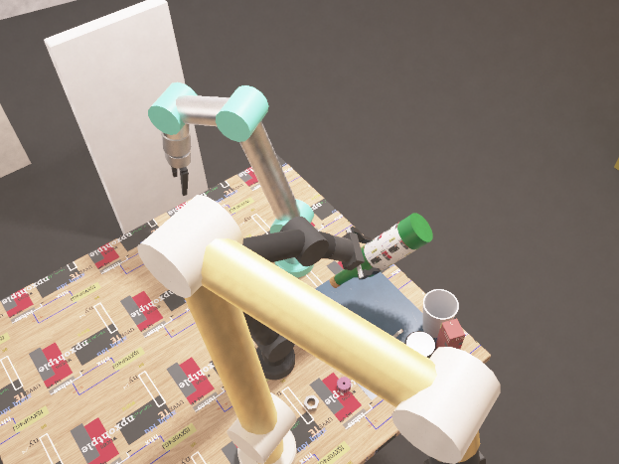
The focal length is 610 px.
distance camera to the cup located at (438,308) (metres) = 1.57
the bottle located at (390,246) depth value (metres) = 1.42
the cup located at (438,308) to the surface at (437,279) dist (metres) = 1.04
